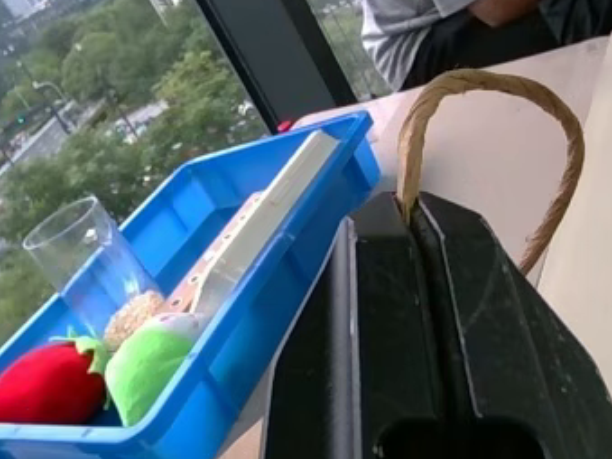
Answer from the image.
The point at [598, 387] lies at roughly 2.5 in from the camera.
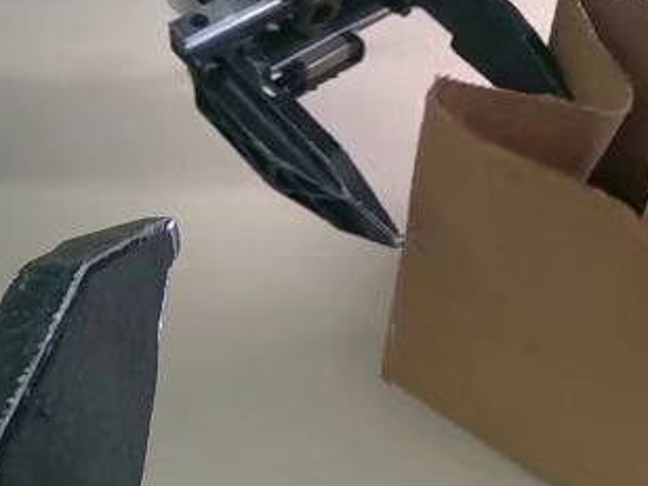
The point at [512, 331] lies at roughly 9.1 in from the camera.
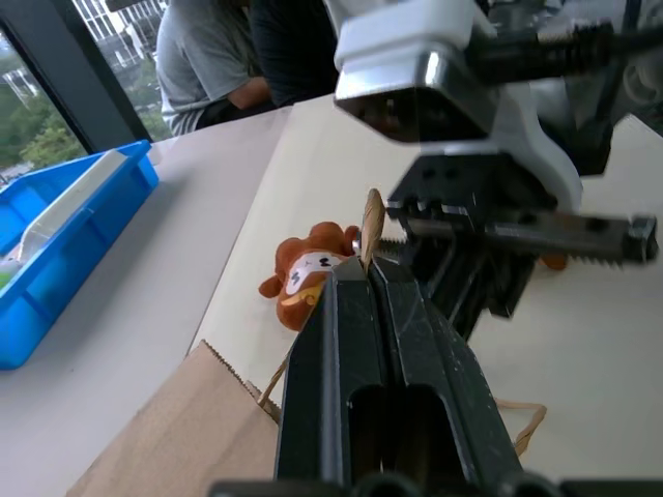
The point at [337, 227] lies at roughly 13.2 in from the camera.
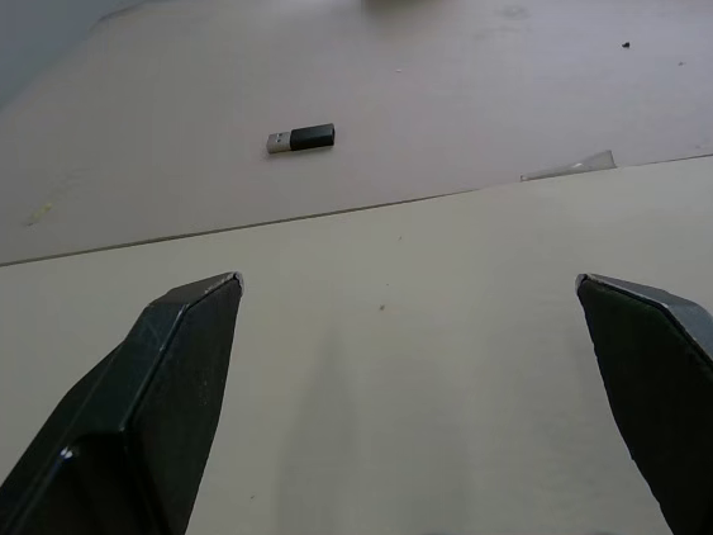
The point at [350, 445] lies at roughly 5.5 in from the camera.
